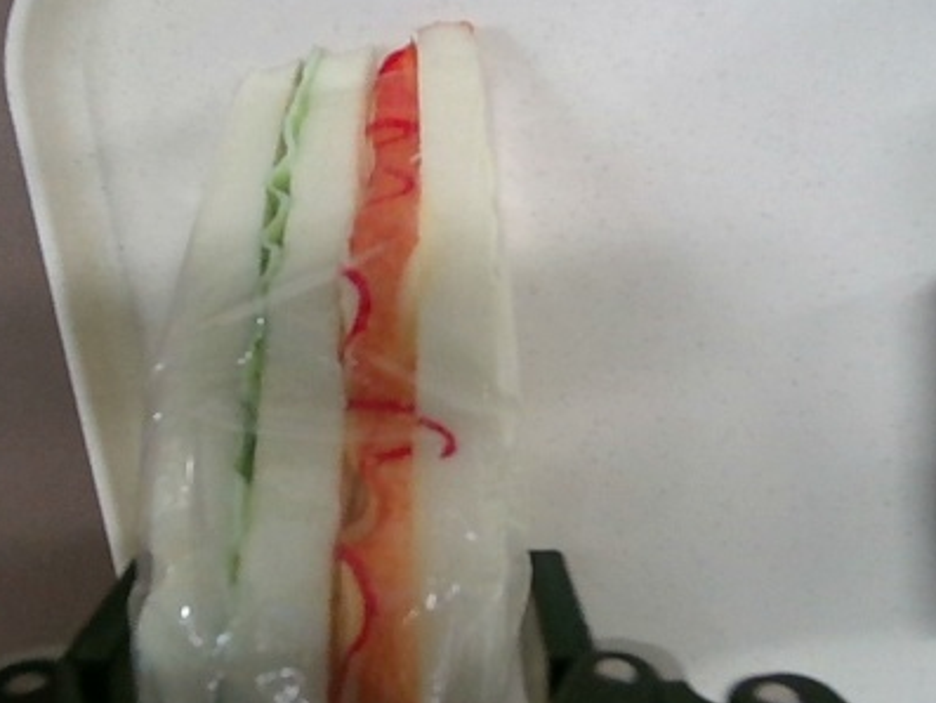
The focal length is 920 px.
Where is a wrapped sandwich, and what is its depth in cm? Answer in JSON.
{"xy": [338, 484], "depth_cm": 12.5}
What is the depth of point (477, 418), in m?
0.134
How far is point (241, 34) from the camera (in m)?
0.182
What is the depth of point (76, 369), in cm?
18.9
